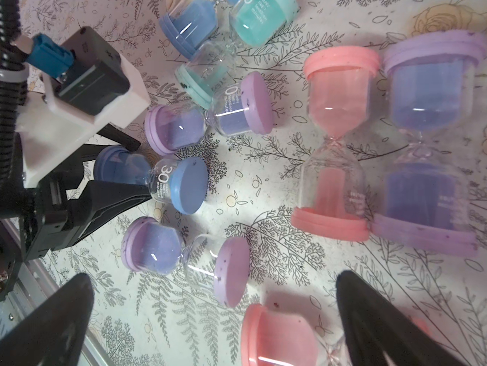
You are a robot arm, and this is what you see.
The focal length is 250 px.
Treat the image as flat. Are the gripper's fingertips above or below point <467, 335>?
Above.
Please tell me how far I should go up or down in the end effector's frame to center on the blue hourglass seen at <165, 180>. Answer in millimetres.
Down by 27 millimetres.
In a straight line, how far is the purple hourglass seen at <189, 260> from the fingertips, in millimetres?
Around 92 millimetres.
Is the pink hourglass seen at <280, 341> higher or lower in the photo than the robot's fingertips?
Lower.
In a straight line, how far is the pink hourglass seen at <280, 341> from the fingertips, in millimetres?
Around 92 millimetres.
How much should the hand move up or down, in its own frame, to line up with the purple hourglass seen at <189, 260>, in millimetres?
Down by 62 millimetres.
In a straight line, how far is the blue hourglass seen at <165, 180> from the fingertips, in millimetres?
Around 119 millimetres.
